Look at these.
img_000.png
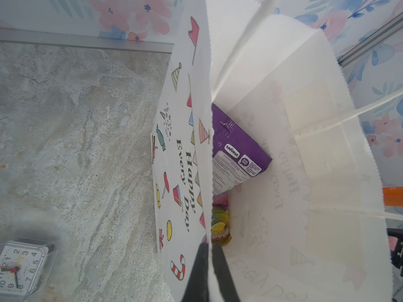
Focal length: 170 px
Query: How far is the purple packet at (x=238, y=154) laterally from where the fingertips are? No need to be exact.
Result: About 4 centimeters right, I think.
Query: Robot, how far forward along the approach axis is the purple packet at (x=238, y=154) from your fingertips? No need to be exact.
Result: About 14 centimeters along the axis.
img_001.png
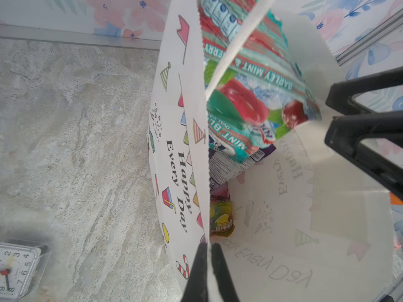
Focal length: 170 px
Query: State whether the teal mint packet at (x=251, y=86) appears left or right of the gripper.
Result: Right, judging by the image.
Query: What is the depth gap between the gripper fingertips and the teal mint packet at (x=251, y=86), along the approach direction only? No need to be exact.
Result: Something like 6 centimeters.
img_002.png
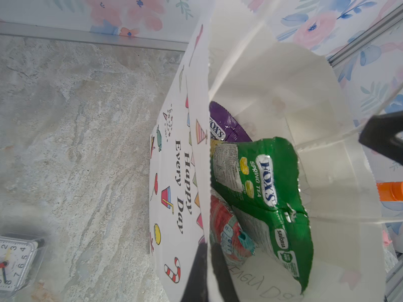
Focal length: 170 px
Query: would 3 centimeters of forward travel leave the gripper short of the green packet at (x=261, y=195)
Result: yes
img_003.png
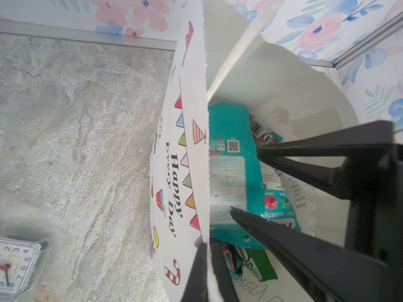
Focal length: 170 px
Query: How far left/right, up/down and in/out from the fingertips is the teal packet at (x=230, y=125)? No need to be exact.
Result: 2 centimeters right, 3 centimeters up and 11 centimeters forward, relative to the hand.
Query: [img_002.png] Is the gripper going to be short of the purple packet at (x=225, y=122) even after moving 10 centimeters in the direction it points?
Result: yes
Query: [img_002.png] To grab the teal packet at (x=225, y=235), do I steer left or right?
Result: right
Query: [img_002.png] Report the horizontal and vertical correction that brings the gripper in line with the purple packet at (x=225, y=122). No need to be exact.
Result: Shift 2 centimeters right and 1 centimeter up.
